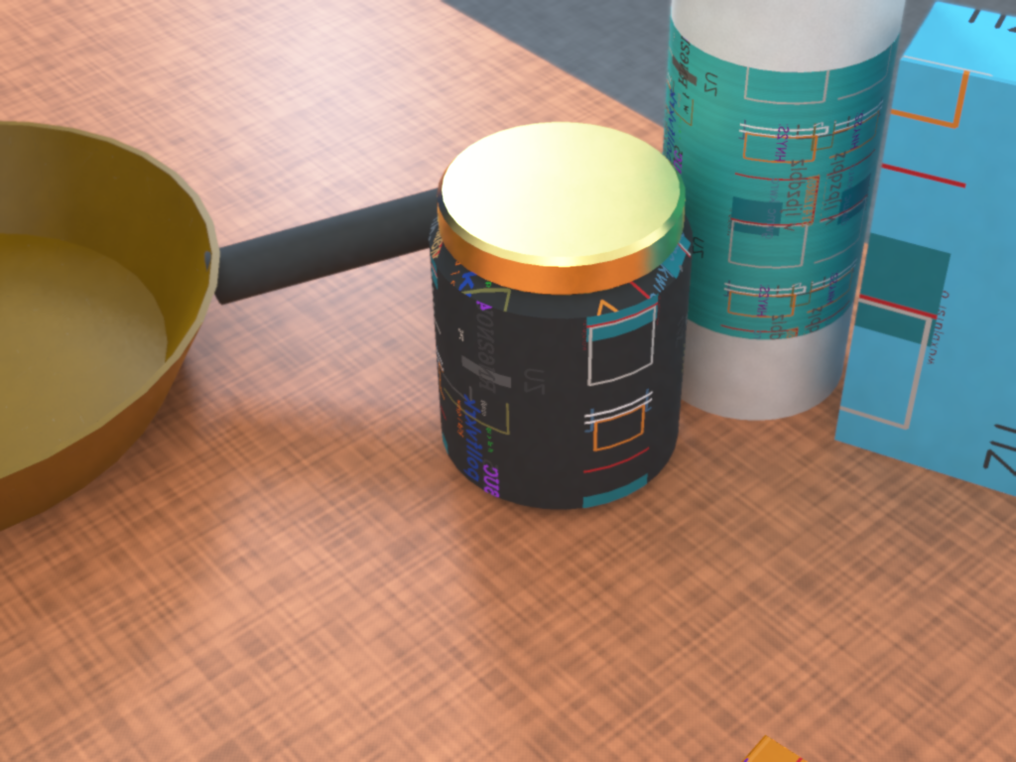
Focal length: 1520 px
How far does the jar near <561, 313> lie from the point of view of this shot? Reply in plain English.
The camera sees the jar near <561, 313> at a depth of 18.9 inches.
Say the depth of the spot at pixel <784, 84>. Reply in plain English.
Looking through the camera, the spot at pixel <784, 84> is about 19.0 inches away.
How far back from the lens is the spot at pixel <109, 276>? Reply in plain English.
The spot at pixel <109, 276> lies at roughly 25.4 inches from the camera.
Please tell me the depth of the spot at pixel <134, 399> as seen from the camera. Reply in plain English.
From where the picture was taken, the spot at pixel <134, 399> is about 20.7 inches away.
